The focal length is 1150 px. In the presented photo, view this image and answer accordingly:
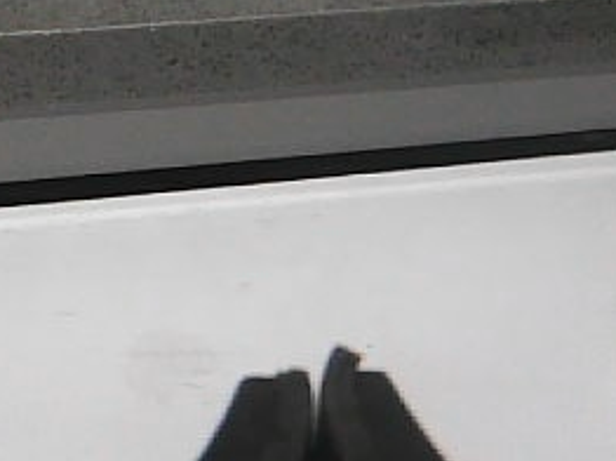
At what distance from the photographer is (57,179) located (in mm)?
592

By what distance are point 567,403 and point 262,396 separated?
14.57 inches

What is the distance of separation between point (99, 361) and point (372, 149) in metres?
0.20

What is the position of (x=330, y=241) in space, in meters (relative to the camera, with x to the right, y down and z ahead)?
(0.011, 0.005, 0.560)

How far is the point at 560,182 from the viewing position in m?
0.60

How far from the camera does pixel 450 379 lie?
1.576 feet

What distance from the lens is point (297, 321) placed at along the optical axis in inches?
20.15

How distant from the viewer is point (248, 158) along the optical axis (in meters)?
0.60

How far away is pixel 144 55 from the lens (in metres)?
0.55

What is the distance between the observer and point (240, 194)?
23.32 inches

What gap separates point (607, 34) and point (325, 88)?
0.14 m

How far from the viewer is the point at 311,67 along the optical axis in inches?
22.11

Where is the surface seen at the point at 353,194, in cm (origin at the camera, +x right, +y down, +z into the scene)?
(2.4, -1.9, 59.1)

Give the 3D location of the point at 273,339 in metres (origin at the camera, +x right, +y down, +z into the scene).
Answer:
(-0.015, 0.047, 0.502)

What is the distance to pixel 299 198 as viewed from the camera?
590 mm
